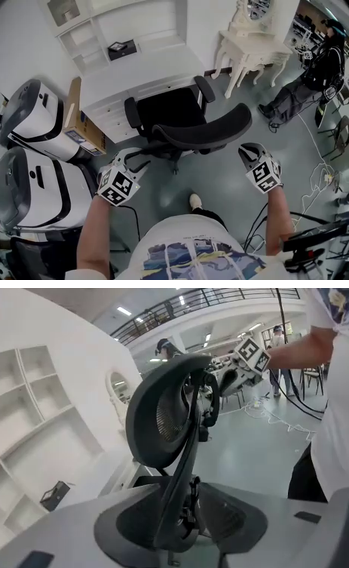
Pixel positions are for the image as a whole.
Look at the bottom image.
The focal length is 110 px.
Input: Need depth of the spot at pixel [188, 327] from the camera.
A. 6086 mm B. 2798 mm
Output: B
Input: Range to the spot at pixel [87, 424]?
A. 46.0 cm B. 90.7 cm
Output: B
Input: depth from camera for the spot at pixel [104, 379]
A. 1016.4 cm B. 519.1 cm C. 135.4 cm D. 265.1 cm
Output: C
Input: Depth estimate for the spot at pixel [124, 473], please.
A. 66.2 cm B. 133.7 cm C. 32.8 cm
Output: A
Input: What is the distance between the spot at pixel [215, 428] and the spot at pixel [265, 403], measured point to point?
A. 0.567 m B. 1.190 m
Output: B
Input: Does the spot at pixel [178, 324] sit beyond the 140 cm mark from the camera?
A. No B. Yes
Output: B
